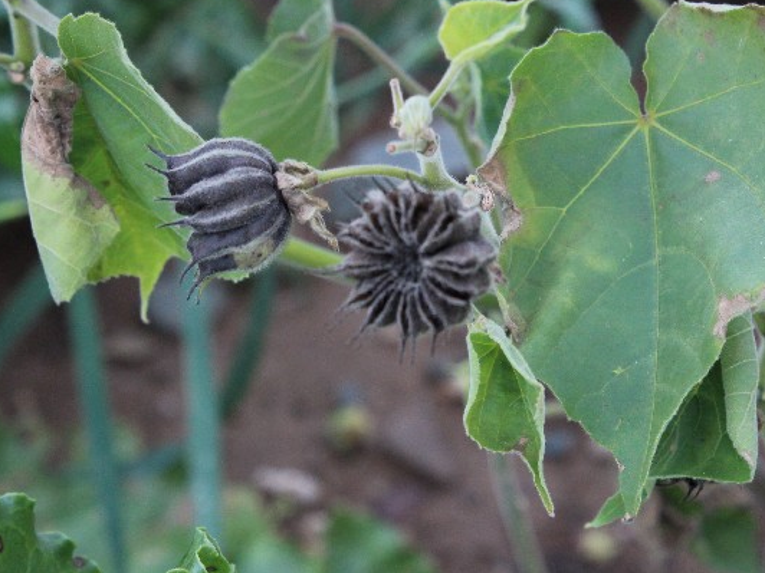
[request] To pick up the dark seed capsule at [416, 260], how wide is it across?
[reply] 0.8 inches.
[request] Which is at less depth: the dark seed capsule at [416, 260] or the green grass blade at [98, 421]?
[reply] The dark seed capsule.
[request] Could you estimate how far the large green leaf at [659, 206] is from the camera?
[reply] 9.9 inches.
